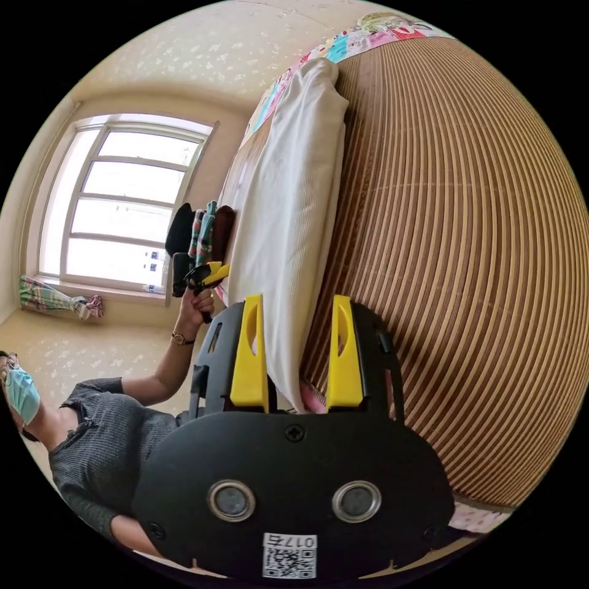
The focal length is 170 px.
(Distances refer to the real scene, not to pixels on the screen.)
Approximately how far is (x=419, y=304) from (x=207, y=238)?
0.629 meters

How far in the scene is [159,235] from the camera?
4.234ft

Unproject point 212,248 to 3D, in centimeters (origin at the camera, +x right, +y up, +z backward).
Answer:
(-29.8, 19.4, -57.1)

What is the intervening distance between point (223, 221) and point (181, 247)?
0.439 meters

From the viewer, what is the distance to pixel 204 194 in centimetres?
130.3

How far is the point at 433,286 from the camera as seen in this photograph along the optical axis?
9.6 cm

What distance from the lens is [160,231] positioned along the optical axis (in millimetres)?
1288

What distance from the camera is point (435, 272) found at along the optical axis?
9.5 centimetres

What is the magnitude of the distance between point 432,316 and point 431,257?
42mm

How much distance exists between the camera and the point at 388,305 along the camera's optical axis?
4.91 inches

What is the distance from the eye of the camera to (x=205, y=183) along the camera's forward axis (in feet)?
4.134

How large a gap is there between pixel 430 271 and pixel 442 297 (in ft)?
0.068

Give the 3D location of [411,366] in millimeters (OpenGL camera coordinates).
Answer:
(86, -48, -103)

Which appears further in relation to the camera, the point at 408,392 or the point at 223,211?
the point at 223,211

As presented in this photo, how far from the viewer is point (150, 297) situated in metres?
1.282

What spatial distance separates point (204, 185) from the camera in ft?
4.144

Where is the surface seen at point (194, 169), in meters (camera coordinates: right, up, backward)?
(-0.928, 1.223, -1.153)

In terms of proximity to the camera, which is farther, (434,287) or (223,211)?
(223,211)

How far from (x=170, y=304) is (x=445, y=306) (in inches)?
73.69

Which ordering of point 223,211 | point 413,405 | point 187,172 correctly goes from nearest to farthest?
point 413,405 < point 223,211 < point 187,172

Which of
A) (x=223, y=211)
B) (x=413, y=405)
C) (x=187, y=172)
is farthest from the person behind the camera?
(x=187, y=172)

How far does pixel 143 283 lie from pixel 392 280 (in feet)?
6.406
